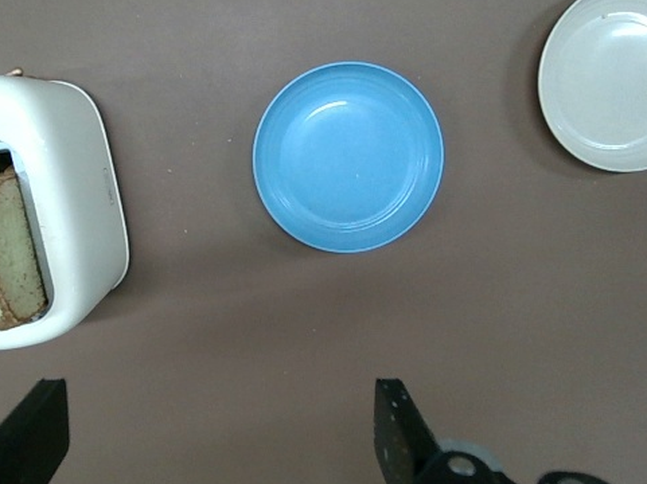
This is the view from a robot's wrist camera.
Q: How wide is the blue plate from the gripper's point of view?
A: About 19.8cm.
